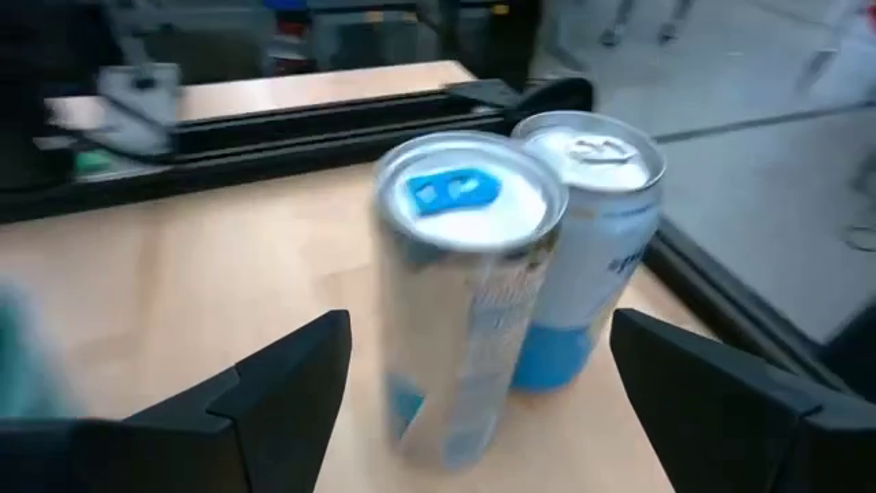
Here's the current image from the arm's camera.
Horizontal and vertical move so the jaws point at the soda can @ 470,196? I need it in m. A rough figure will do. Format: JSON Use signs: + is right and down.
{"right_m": 0.00, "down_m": -0.03}
